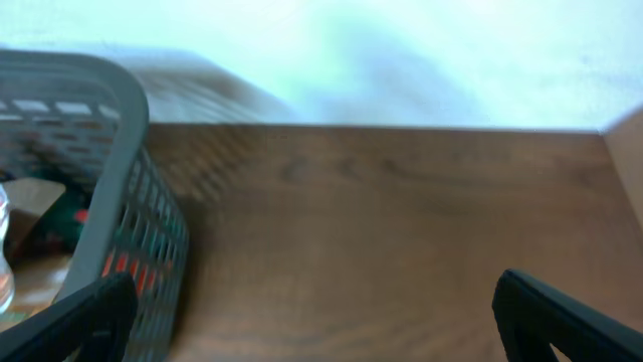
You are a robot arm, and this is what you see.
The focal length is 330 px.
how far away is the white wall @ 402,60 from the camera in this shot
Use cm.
Close to 42.8 cm.
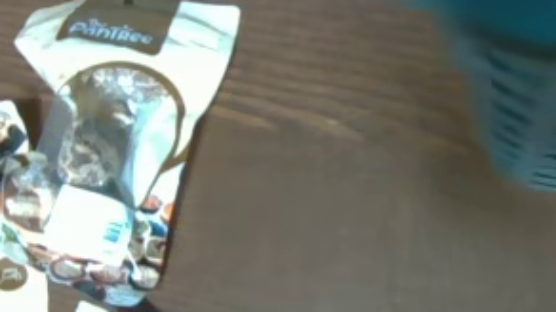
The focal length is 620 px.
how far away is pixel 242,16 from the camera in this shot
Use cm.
Close to 46.5 cm.
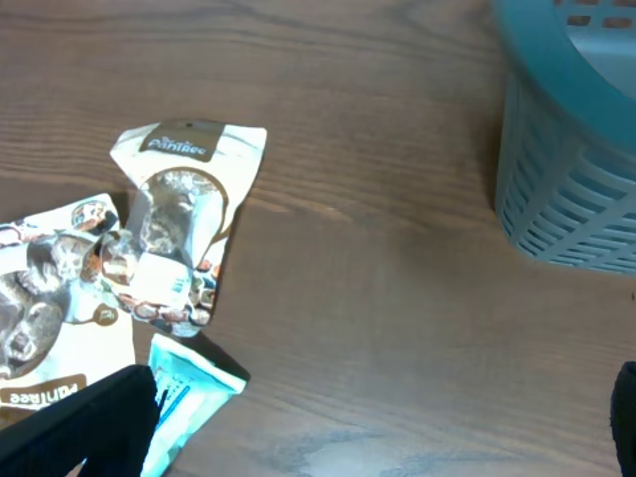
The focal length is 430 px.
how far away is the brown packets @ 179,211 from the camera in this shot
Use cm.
Close to 42.0 cm.
